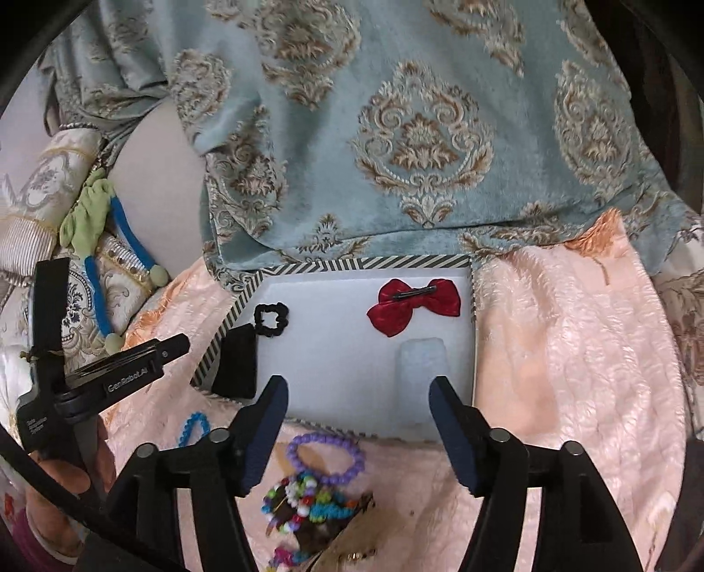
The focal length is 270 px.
Q: Is the spot at pixel 588,292 farther from the camera than the spot at pixel 383,476?
A: yes
Q: Is the spot at pixel 274,136 farther from the camera than the spot at pixel 180,227?
A: no
Q: Is the spot at pixel 166,423 farther from the camera than the spot at pixel 266,104?
A: no
